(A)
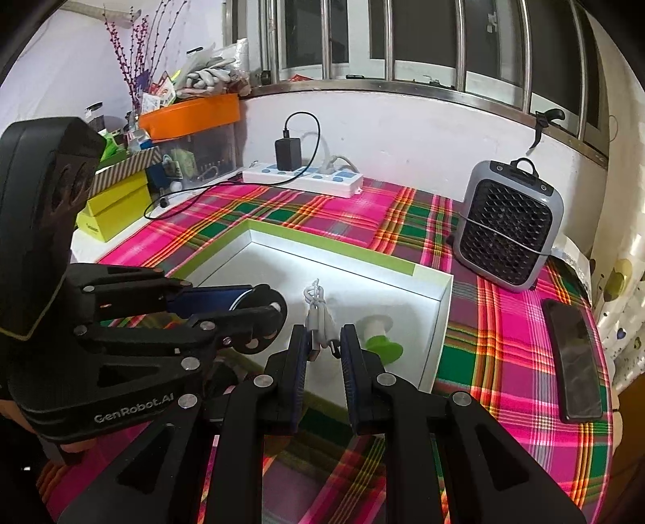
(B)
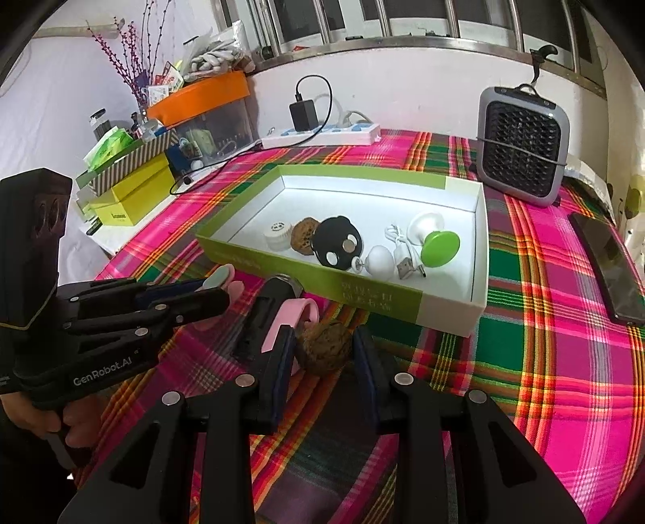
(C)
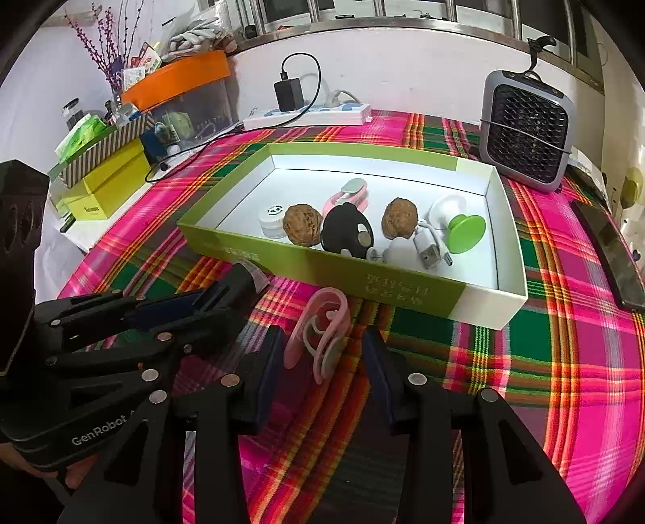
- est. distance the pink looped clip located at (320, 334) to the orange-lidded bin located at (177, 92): 0.524 meters
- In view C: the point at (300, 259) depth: 0.137 meters
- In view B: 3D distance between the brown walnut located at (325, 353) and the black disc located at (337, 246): 0.092 meters
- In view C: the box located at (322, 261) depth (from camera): 0.131 meters
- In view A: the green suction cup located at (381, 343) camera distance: 0.161 meters
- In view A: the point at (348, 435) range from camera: 0.135 meters
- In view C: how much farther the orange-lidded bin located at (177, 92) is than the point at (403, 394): 0.264 meters
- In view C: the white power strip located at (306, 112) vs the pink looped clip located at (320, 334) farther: the white power strip
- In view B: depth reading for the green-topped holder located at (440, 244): 0.159 meters
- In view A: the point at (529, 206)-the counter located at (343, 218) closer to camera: the point at (529, 206)
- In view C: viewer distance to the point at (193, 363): 0.131 meters
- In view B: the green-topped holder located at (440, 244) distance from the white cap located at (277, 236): 0.131 meters
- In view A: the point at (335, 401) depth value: 0.155 meters
